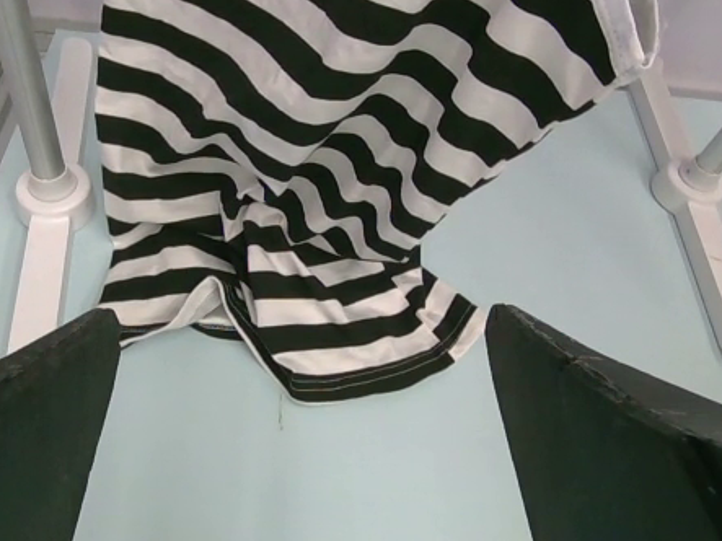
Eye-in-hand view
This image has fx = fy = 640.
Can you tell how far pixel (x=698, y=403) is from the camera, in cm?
Somewhere near 9.4 cm.
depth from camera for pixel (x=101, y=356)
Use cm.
Depth: 13.4 cm.
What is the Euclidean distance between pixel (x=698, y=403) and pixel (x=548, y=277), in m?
That's roughly 0.463 m.
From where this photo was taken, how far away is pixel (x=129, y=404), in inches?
Somewhere near 16.3 in.
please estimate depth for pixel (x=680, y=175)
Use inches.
Approximately 23.9 in.
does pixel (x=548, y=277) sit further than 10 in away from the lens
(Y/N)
Y
